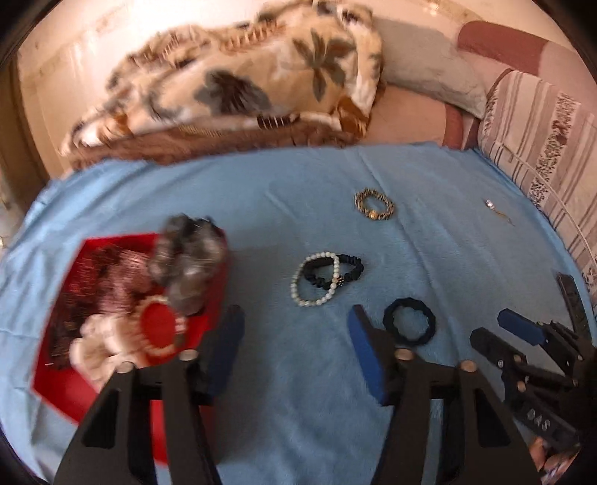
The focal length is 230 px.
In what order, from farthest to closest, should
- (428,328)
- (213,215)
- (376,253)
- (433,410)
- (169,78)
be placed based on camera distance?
(169,78)
(213,215)
(376,253)
(428,328)
(433,410)

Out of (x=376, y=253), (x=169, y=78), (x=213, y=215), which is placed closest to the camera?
(x=376, y=253)

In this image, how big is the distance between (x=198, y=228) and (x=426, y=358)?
24.6 centimetres

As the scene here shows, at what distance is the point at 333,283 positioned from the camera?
22.5 centimetres

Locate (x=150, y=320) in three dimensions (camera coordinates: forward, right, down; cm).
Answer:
(19.5, -15.1, 7.2)

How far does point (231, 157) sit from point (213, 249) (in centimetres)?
30.9

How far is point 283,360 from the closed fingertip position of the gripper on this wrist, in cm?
8.2

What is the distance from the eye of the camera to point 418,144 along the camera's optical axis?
48.8 centimetres

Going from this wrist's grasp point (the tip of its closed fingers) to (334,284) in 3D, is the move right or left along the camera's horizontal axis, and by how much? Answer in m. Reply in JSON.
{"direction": "right", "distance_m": 0.038}

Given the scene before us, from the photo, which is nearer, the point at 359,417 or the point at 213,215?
the point at 359,417

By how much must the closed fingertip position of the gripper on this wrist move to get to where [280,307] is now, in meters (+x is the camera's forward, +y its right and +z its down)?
(0.089, -0.015, 0.020)

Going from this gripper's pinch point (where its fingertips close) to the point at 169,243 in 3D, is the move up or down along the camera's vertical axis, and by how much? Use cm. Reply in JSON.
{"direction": "up", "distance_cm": 4.2}

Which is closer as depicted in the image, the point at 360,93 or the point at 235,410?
the point at 235,410

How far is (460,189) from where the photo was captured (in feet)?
1.179

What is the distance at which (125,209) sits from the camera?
315 millimetres

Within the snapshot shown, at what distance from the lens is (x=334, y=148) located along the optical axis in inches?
17.59

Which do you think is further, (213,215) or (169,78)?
(169,78)

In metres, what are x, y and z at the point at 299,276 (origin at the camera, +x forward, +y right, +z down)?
(0.243, 0.003, 0.028)

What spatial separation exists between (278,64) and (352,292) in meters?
0.404

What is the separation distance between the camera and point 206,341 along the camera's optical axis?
0.085 m

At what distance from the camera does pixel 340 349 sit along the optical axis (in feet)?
0.627

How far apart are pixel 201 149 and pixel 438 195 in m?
0.472

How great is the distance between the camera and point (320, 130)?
0.434 m

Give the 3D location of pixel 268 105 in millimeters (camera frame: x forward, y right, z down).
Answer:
(369, -54, -273)

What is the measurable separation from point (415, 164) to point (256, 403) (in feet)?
1.610

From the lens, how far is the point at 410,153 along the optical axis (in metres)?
0.451

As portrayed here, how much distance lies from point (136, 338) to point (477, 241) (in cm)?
44.8
